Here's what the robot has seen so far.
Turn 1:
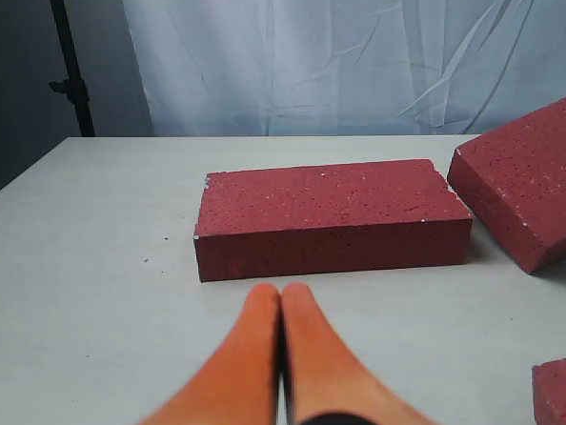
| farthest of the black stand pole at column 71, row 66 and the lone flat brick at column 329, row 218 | The black stand pole |
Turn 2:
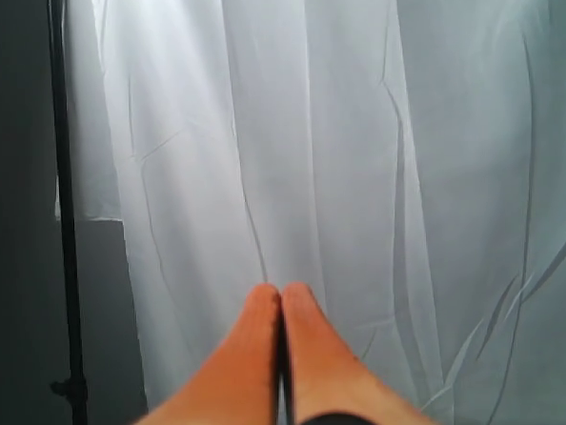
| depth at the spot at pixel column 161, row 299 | 0.71 metres |
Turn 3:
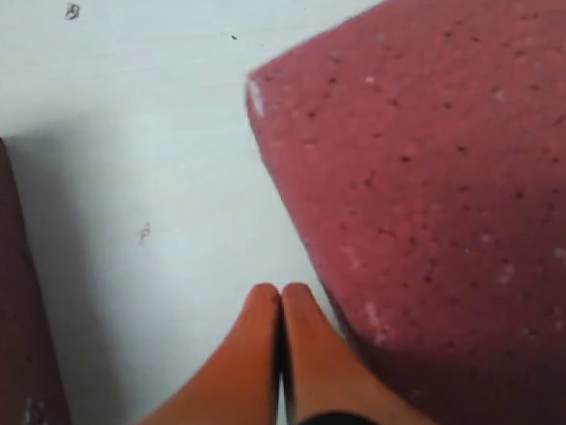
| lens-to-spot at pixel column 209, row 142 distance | 0.18 metres |
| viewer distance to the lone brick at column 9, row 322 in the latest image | 0.13 metres |
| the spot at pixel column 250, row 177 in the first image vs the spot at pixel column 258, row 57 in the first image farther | The spot at pixel column 258, row 57 in the first image |
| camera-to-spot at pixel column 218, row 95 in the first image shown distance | 0.71 metres |
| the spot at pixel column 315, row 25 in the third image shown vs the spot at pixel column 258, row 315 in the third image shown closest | The spot at pixel column 258, row 315 in the third image shown |
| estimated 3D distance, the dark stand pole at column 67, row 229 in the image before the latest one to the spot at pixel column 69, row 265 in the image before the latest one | 0.06 metres |
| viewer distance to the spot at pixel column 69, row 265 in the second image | 0.72 metres |
